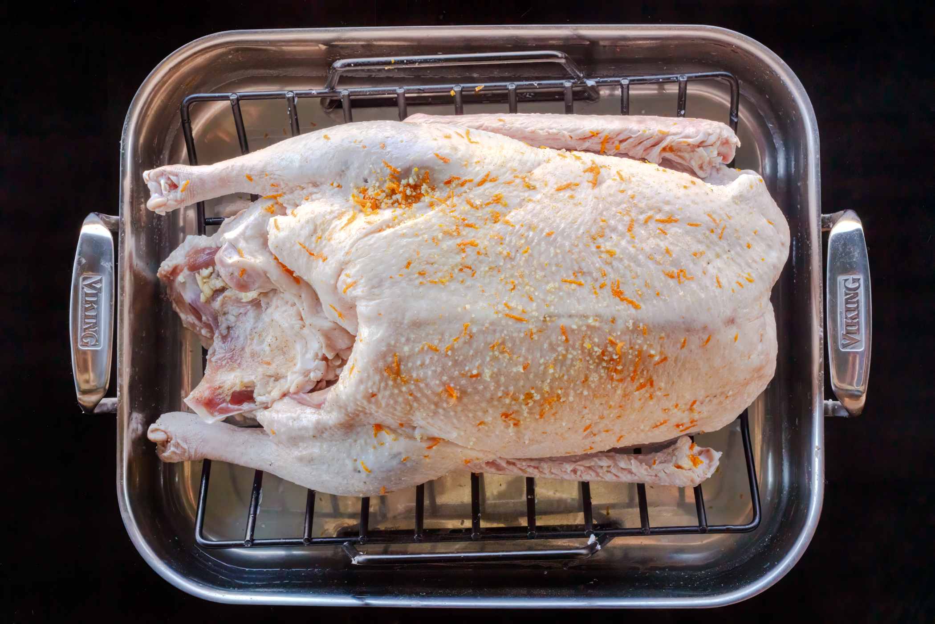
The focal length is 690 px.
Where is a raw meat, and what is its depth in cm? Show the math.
Location: (473, 308)
Edges: (179, 308), (768, 308)
Size in pixels = 768 - 179 = 589 px
Physical size ≈ 31.0 cm
Depth = focal length · physical size / size in pixels = 690 · 31.0 / 589 = 36.3 cm
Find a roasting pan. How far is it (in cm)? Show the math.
Location: (419, 570)
Edges: (77, 306), (867, 362)
Size in pixels = √((867 - 77)² + (362 - 306)²) = 792 px
Physical size ≈ 51.2 cm
Depth = focal length · physical size / size in pixels = 690 · 51.2 / 792 = 44.6 cm
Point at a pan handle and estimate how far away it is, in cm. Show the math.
Location: (847, 311)
Edges: (845, 211), (849, 414)
Size in pixels = √((849 - 845)² + (414 - 211)²) = 203 px
Physical size ≈ 12.0 cm
Depth = focal length · physical size / size in pixels = 690 · 12.0 / 203 = 40.8 cm
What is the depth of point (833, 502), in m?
0.50
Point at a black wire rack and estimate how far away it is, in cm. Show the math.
Location: (456, 97)
Edges: (442, 55), (484, 560)
Size in pixels = √((484 - 442)² + (560 - 55)²) = 507 px
Physical size ≈ 31.7 cm
Depth = focal length · physical size / size in pixels = 690 · 31.7 / 507 = 43.1 cm
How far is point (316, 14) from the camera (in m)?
0.50
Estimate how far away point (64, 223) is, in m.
0.51
